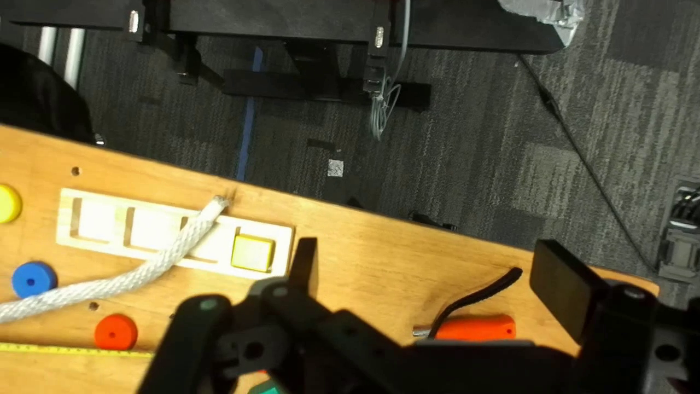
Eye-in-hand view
The slotted board at (147, 226) is at a depth of 37.9 cm.
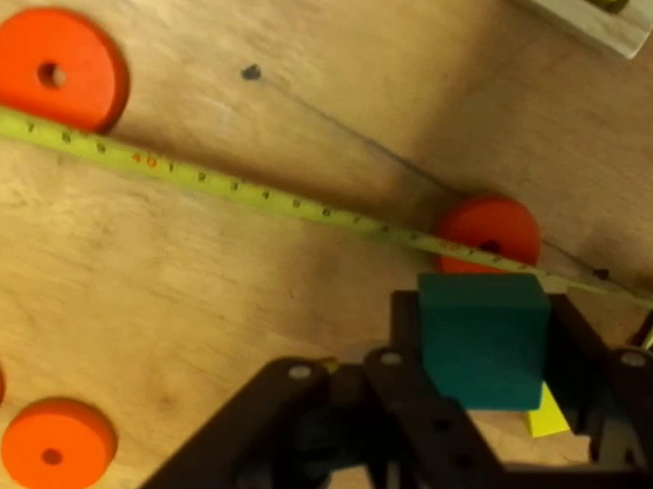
The red disc at (497, 229) is at a depth of 20.0 cm.
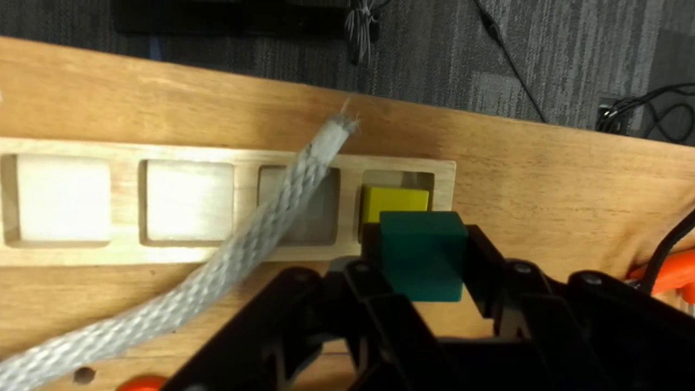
The green block at (424, 265) is at a depth of 15.5 cm.
